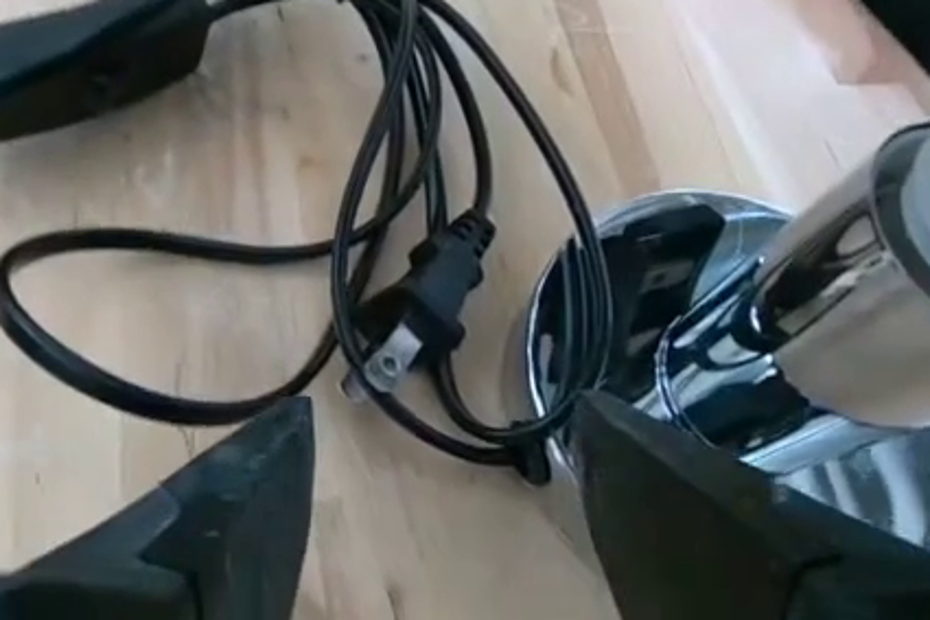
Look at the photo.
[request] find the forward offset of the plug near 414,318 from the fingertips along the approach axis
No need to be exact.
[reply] 0.05 meters more.
